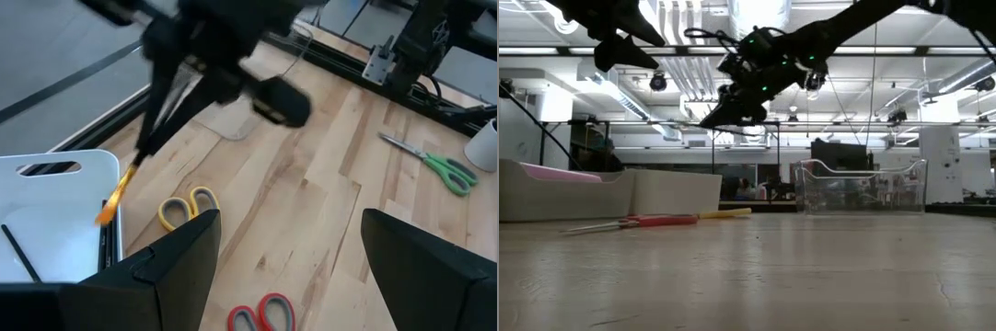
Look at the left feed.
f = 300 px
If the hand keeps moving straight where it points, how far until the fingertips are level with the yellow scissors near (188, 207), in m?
0.241 meters from the fingertips.

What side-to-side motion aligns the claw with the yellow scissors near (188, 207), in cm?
Probably 10.9 centimeters to the left.

